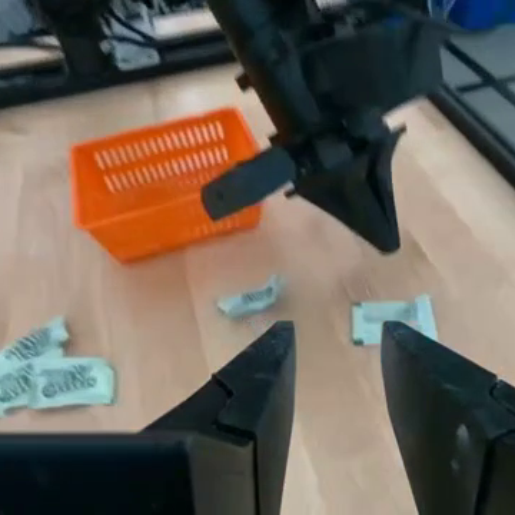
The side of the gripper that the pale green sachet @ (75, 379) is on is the left.
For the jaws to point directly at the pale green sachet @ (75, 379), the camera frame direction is down.
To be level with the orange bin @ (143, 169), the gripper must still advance 13 inches.
